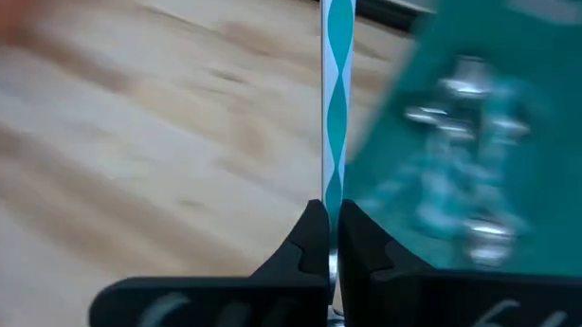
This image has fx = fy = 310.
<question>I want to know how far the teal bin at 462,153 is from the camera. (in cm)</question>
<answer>approx. 31.8 cm</answer>
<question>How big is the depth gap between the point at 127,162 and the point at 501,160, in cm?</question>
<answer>approx. 4.8 cm</answer>
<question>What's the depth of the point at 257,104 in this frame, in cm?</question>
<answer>approx. 36.7 cm</answer>
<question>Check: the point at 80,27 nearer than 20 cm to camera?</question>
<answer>nope</answer>
